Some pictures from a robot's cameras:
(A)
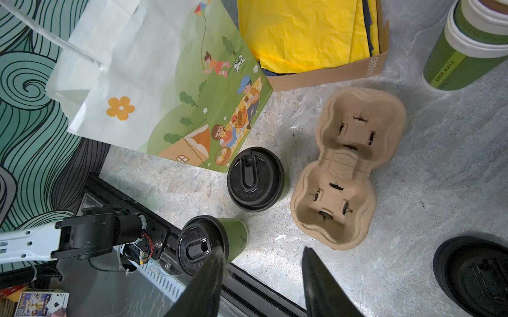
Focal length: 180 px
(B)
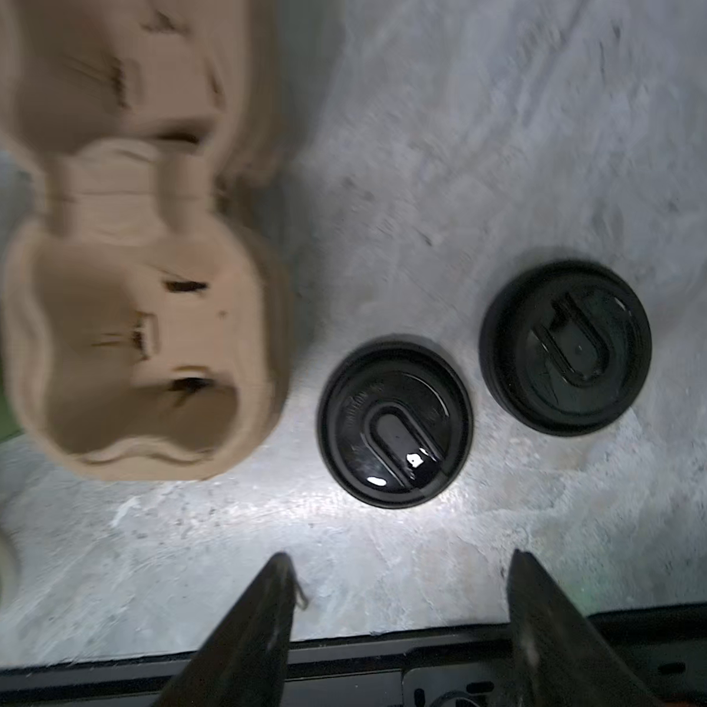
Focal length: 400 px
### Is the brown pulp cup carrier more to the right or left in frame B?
left

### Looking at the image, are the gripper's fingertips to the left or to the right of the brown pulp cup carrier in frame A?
left

